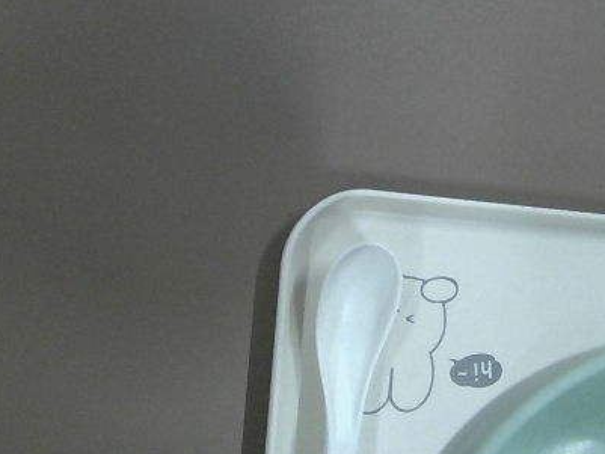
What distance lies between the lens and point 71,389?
0.269 meters

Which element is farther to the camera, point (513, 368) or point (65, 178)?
point (513, 368)

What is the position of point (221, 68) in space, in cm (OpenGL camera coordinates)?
(-3.2, 6.3, -28.5)

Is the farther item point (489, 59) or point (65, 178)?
point (489, 59)

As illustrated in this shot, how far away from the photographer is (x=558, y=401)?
178mm

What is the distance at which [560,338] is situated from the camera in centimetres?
34.2

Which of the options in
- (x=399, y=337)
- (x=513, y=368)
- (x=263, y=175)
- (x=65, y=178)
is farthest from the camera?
(x=513, y=368)

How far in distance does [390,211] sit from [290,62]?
7.6 centimetres

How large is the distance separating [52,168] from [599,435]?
0.207 metres

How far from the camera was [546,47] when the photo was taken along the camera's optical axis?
33.6cm

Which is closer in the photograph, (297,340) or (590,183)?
(297,340)

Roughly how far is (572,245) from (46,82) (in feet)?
0.816

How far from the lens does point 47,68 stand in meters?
0.265

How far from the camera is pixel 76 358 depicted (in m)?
0.269

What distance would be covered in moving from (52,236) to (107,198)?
0.025 m

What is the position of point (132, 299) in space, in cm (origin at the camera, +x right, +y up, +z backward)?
(-6.6, -2.8, -27.6)

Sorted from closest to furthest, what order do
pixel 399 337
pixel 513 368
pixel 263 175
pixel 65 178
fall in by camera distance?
pixel 65 178 < pixel 263 175 < pixel 399 337 < pixel 513 368

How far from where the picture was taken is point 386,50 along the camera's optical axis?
12.16 inches

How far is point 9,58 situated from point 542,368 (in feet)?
0.887

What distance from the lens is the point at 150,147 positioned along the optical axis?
0.909ft

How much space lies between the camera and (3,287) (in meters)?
0.261

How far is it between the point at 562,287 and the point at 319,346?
0.440 ft

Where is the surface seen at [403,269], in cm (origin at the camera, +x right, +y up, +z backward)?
(4.5, -1.9, -31.2)
